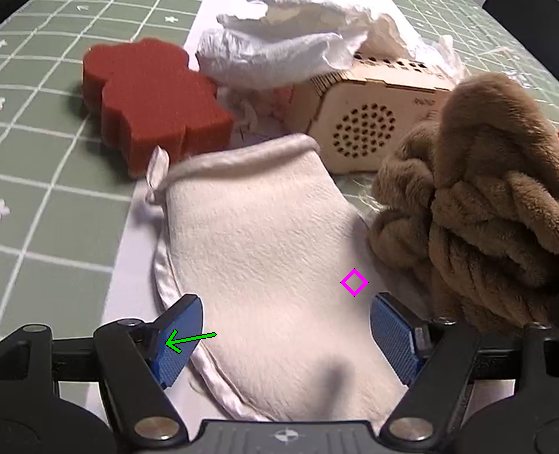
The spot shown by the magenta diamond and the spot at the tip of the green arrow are 13.0 centimetres apart.
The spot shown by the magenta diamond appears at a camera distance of 21.9 centimetres.
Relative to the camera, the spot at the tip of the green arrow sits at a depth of 10.8 centimetres.
